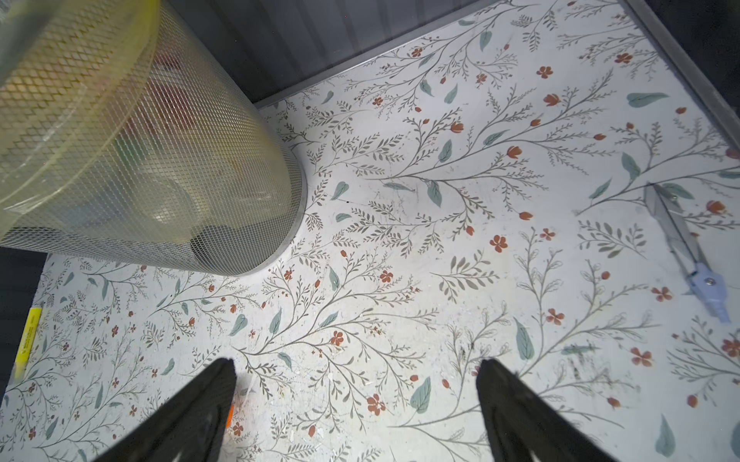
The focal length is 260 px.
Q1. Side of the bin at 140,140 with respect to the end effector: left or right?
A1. The bin at 140,140? left.

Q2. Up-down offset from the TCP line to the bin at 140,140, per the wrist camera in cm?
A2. Shift 5.8 cm up to line up.

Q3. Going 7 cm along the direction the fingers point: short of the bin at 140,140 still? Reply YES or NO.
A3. YES.

